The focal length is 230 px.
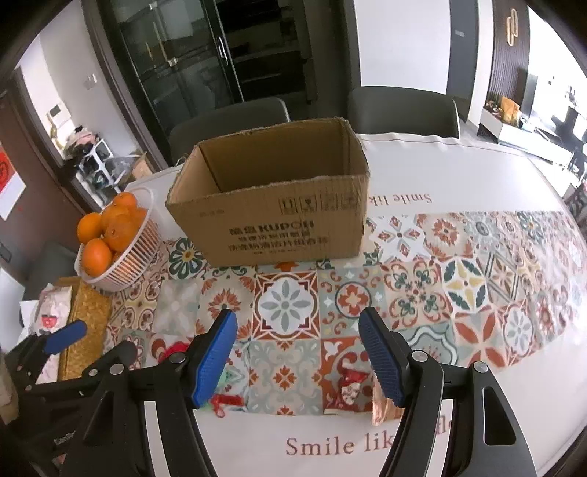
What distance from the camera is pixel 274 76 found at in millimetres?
2346

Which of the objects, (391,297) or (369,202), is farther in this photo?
(369,202)

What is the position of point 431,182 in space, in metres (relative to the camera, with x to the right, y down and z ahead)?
(0.283, -0.147, 0.398)

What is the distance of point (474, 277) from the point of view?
0.275 meters

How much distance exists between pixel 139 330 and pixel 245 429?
24.9 centimetres

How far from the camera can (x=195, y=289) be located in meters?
0.342

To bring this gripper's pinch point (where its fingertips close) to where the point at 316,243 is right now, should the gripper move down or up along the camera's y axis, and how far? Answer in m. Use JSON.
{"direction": "up", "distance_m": 0.049}

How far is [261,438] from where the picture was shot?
20.8 centimetres

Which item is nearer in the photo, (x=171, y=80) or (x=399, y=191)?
(x=399, y=191)

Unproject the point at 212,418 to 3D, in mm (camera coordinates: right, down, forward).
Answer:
(-112, 222, 227)

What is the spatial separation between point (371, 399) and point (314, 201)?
0.787 ft

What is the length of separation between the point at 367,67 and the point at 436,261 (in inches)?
49.00

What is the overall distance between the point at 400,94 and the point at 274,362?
0.721 meters

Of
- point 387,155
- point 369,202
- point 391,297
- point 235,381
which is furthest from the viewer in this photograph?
point 387,155

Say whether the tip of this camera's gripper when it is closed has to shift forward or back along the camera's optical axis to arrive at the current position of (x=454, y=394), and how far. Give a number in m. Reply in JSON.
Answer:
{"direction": "back", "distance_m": 0.078}

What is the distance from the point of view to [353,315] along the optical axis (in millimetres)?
284

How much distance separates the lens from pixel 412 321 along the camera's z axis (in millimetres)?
263

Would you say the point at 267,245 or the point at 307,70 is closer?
the point at 267,245

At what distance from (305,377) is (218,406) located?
126 mm

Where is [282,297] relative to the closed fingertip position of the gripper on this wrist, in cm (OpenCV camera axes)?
(-2.2, 2.6, 18.5)

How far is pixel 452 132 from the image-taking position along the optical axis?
1.672 feet

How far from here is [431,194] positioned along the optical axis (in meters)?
0.379

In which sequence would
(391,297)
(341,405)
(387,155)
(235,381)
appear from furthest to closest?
1. (387,155)
2. (391,297)
3. (235,381)
4. (341,405)

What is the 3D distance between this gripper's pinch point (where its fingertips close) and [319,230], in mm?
158

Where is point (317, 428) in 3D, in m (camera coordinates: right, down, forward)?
(0.025, 0.209, 0.210)

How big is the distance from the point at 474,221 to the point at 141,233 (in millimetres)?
623

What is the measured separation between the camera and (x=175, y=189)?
0.822ft
